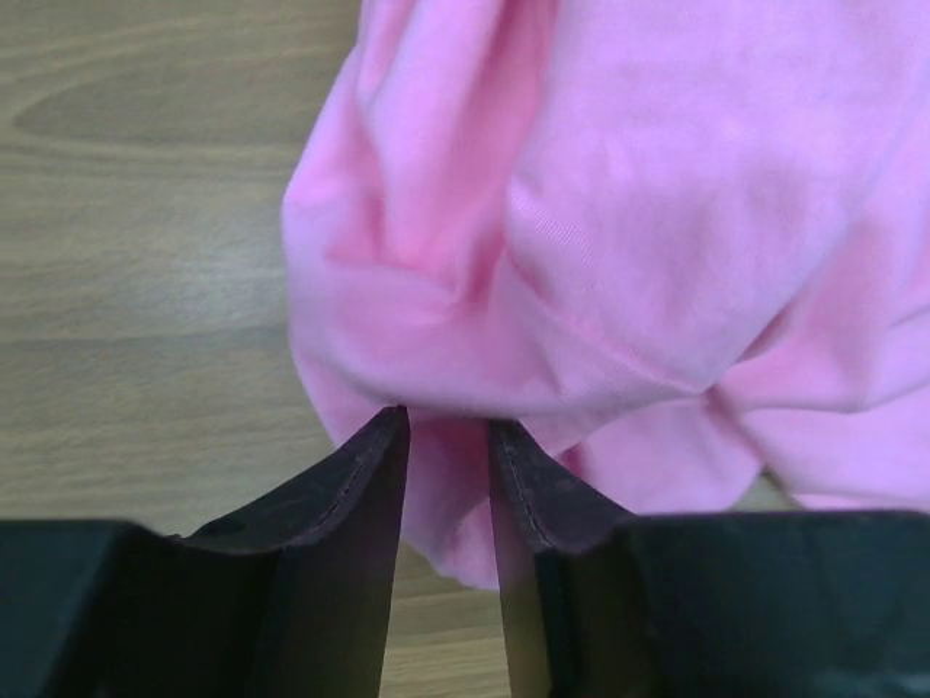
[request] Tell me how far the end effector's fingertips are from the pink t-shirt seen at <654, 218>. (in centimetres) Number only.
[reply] 7.4
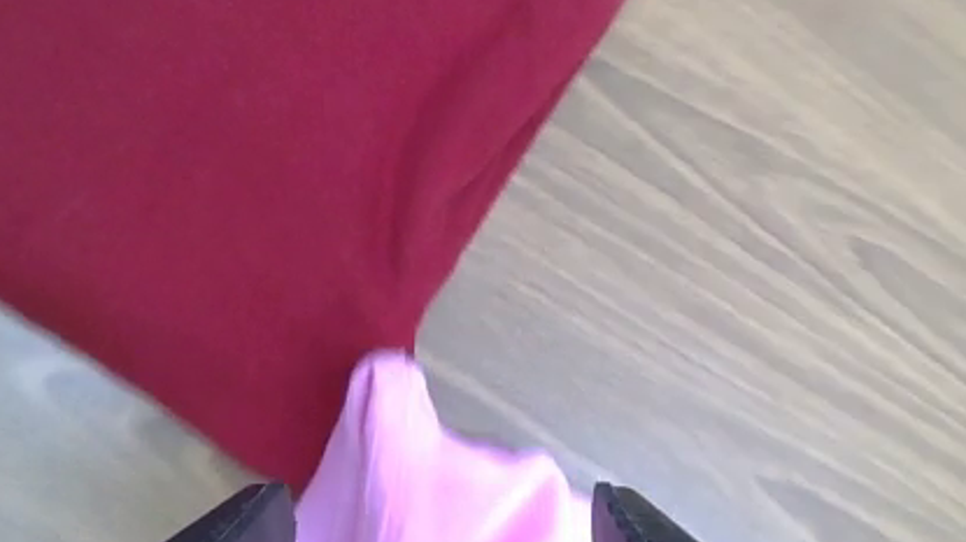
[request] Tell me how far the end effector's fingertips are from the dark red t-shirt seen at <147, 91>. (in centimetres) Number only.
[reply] 16.5
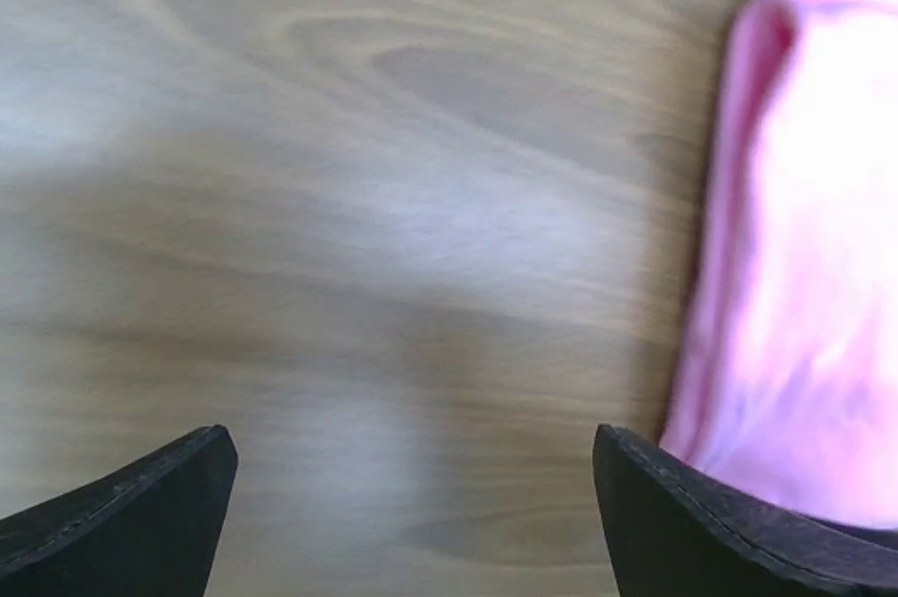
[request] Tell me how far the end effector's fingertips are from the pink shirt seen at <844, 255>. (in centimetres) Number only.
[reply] 20.3
